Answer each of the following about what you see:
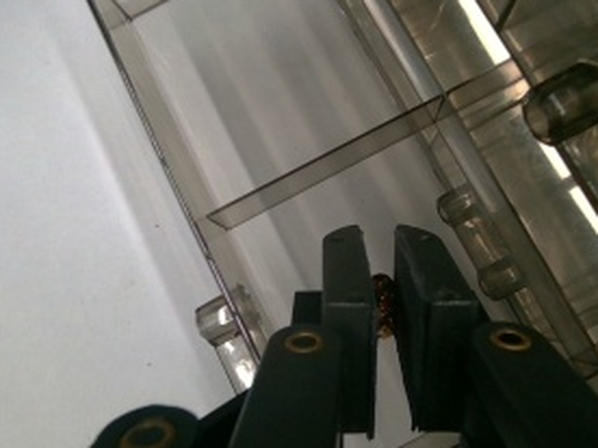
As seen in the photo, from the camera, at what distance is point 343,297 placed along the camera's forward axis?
77 mm

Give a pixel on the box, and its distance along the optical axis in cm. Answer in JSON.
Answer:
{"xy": [334, 102], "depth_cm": 17.0}

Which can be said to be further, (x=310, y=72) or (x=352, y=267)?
(x=310, y=72)

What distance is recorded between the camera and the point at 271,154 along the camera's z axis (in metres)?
0.168

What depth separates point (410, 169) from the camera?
0.533 feet

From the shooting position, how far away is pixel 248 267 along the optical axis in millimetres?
161

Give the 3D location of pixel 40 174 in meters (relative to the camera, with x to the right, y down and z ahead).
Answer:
(-0.092, -0.018, 0.175)

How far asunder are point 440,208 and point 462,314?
80 millimetres

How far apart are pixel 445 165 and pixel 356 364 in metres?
0.098

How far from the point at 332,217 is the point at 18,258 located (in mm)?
109

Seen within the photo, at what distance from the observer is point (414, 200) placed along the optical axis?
0.160m

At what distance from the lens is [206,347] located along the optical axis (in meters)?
0.157

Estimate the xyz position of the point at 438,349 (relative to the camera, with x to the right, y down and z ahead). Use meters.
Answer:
(0.023, 0.020, 0.074)

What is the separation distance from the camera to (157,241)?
16.6 centimetres

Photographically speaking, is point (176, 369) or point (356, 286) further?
point (176, 369)

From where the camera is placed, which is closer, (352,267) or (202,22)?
(352,267)

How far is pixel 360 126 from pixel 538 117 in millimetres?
96

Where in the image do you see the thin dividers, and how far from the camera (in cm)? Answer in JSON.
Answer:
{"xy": [334, 167], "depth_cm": 16.5}

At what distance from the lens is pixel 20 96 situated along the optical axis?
0.181 metres
